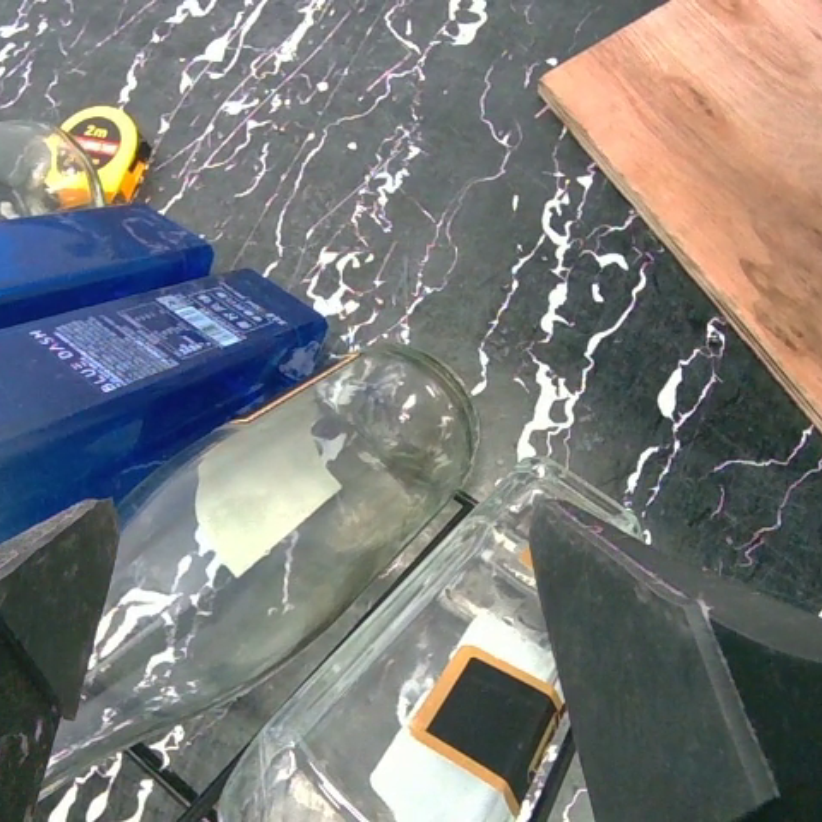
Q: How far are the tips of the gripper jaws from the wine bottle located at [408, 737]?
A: 8.8 cm
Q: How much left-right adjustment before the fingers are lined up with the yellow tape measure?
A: left: 13.4 cm
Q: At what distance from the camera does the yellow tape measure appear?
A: 45.1 cm
